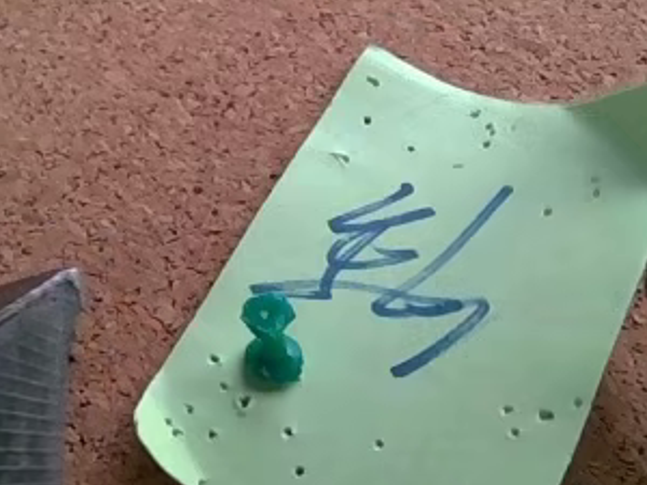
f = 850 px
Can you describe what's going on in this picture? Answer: A slip of paper with curling edges is held to a speckled brown board by a single pushpin. It has bold handwritten strokes on it and is dotted with small holes. A dark, ridged object pokes in at the lower left.
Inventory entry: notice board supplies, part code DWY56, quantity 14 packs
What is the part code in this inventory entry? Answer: DWY56
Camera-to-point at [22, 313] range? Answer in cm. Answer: Depth: 8.0 cm.
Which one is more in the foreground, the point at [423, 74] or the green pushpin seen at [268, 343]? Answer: That's the green pushpin seen at [268, 343].
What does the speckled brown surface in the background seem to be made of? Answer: Cork
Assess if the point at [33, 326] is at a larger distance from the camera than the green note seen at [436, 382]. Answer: no
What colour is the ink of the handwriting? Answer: The handwriting is in blue ink.
